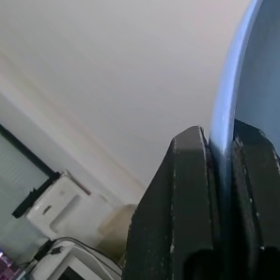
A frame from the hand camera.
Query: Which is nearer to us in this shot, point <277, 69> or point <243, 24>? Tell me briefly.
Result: Point <243, 24>.
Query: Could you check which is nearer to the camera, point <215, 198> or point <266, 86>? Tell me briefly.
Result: Point <215, 198> is closer to the camera.
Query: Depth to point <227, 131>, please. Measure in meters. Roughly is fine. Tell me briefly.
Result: Around 0.08 meters.
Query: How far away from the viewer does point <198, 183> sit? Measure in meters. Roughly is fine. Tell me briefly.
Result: Roughly 0.07 meters.
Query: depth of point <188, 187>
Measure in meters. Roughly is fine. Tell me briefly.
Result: Approximately 0.07 meters.
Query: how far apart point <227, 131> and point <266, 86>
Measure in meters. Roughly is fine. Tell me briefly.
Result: Just about 0.05 meters.
